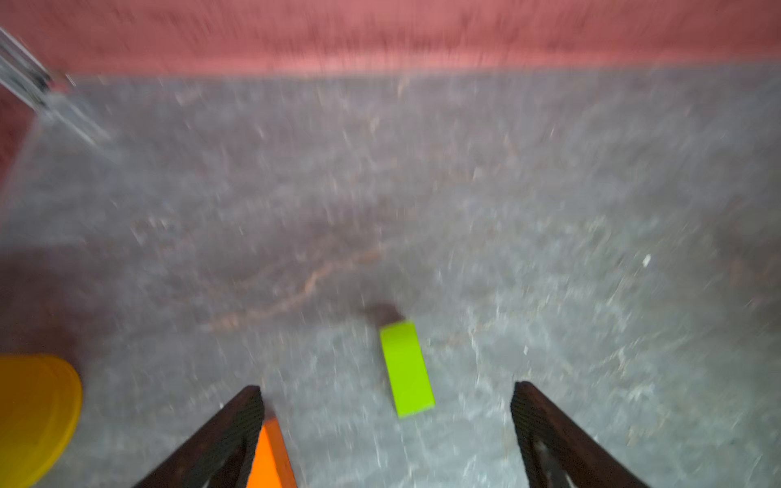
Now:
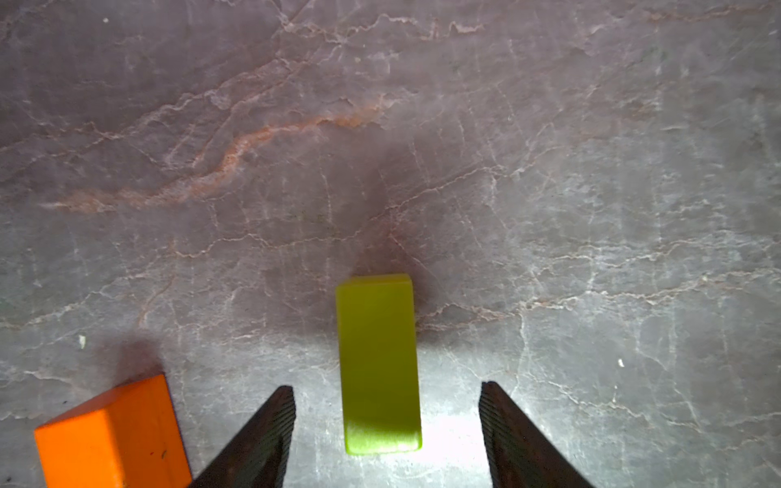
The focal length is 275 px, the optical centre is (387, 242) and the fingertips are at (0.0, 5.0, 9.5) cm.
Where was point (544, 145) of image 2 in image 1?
[457, 252]
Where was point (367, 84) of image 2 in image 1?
[372, 240]
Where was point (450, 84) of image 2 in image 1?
[409, 234]
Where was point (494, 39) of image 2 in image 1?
[425, 213]
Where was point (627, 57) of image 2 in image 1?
[481, 212]
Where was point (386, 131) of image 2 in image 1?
[384, 258]
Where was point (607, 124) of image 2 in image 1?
[481, 239]
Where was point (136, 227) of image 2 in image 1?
[257, 330]
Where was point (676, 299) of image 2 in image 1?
[538, 312]
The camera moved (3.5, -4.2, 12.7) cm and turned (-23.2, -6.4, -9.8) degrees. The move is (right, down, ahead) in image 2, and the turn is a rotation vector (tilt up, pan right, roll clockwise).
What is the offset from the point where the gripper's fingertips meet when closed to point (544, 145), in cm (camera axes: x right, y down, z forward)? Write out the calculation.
Match in image 1: (457, 252)
Lens distortion: small
Without the rotation = (457, 252) rotated by (23.2, 6.4, 9.8) degrees = (504, 151)
Disparity in x = 504 - 544 = -40 px
Pixels from centre = 504 - 387 = 117 px
Depth = (focal length * move right - pixels from centre * move ahead) / disparity = (275 * 3.5 - 117 * 12.7) / (-40) = (962.5 - 1485.9) / (-40) = -523.4 / (-40) = 13.1 cm
Right of the camera: about 7.5 cm
Down from the camera: about -4.4 cm
From the fingertips = (right, down, depth) - fingertips = (7.5, -4.4, 13.1) - (0.0, 5.0, 9.5) = (7.5, -9.4, 3.6) cm
Between the fingers? no
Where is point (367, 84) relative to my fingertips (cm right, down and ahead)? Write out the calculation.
Match in image 1: (372, 240)
Lens distortion: small
Without the rotation = (372, 240) rotated by (23.2, 6.4, 9.8) degrees = (414, 122)
Disparity in x = 414 - 367 = 47 px
Pixels from centre = 414 - 387 = 27 px
Depth = (focal length * move right - pixels from centre * move ahead) / disparity = (275 * 3.5 - 27 * 12.7) / 47 = (962.5 - 342.9) / 47 = 619.6 / 47 = 13.2 cm
Right of the camera: about -0.9 cm
Down from the camera: about -7.1 cm
From the fingertips = (right, down, depth) - fingertips = (-0.9, -7.1, 13.2) - (0.0, 5.0, 9.5) = (-0.9, -12.1, 3.7) cm
Between the fingers? no
